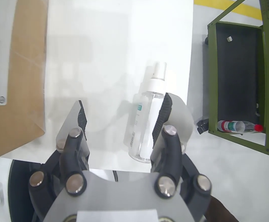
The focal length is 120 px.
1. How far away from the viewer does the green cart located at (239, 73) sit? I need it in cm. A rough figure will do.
approx. 77 centimeters
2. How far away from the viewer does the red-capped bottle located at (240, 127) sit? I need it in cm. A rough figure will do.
approx. 68 centimeters
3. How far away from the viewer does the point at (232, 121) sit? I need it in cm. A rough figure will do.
approx. 71 centimeters
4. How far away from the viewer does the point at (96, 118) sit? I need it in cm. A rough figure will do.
approx. 20 centimeters
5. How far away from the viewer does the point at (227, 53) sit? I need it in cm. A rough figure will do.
approx. 74 centimeters
